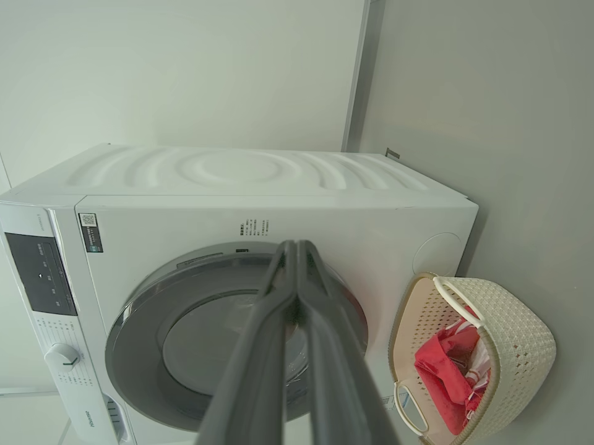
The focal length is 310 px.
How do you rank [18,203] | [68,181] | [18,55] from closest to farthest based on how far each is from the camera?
[18,203], [68,181], [18,55]

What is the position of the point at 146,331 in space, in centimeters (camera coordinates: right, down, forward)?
(-25.0, 18.0, 47.6)

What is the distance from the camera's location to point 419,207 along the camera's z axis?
503mm

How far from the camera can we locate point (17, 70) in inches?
32.90

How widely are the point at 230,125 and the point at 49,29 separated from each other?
1.790ft

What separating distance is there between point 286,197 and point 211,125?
0.591 metres

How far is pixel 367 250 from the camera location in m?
0.521

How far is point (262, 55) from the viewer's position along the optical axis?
0.924 metres

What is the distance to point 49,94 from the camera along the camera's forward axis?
0.873m

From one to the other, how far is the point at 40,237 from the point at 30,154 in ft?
2.276

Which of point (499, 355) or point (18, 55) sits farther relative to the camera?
point (18, 55)

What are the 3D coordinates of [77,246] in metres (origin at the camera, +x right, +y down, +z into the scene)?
(-0.347, 0.037, 0.457)

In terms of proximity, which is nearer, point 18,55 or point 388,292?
point 388,292

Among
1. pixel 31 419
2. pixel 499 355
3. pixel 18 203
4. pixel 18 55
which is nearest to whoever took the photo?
pixel 499 355

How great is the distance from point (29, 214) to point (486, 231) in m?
0.738

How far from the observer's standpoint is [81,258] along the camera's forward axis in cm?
46.5

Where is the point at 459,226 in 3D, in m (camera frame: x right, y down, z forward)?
(0.279, 0.007, 0.531)

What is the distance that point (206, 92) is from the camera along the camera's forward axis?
37.12 inches

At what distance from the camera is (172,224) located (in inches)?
18.62

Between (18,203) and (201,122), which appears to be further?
(201,122)

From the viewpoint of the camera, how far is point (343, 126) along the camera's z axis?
104.5 cm

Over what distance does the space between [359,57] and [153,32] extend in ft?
1.970

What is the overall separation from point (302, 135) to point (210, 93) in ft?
1.037
